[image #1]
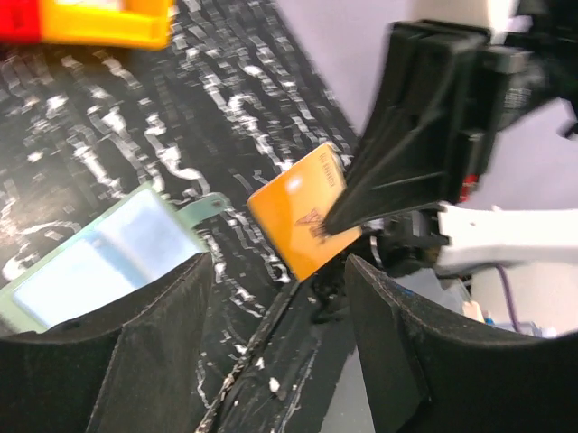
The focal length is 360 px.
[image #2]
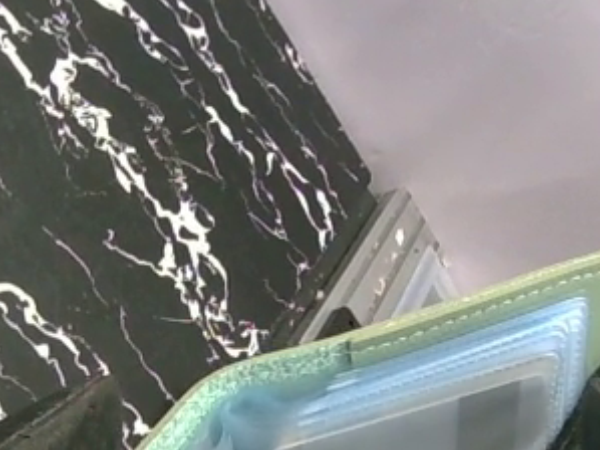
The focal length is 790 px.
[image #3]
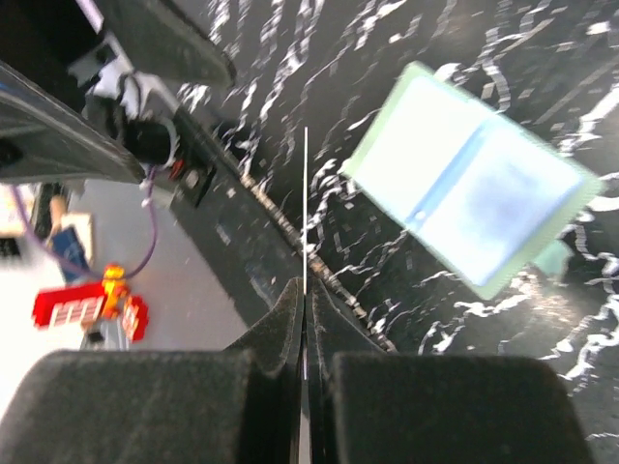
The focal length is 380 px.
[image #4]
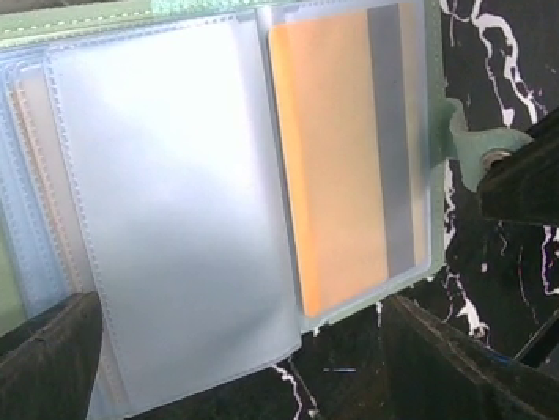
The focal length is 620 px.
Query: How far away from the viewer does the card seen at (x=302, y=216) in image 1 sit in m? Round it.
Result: 0.21
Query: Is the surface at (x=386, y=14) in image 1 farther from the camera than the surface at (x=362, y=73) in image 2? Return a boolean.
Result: False
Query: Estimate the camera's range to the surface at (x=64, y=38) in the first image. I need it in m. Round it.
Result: 0.29
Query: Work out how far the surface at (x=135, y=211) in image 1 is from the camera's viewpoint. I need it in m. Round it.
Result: 0.31
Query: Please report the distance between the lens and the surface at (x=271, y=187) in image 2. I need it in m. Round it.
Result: 0.60
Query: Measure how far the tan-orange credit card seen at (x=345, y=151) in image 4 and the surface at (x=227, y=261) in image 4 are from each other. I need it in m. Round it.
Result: 0.05
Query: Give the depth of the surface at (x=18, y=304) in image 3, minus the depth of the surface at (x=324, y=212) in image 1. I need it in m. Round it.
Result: 1.95
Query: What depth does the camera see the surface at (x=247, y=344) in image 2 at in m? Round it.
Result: 0.52
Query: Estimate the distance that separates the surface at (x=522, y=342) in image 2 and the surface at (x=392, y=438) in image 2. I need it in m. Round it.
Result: 0.03
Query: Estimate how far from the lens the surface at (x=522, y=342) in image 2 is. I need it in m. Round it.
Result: 0.14
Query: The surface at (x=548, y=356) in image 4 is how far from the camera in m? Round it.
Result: 0.29
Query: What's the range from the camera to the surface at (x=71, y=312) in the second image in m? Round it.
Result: 0.42
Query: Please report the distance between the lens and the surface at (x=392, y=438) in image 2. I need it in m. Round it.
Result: 0.14
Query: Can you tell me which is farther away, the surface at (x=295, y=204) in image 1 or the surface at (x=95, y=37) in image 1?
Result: surface at (x=95, y=37) in image 1
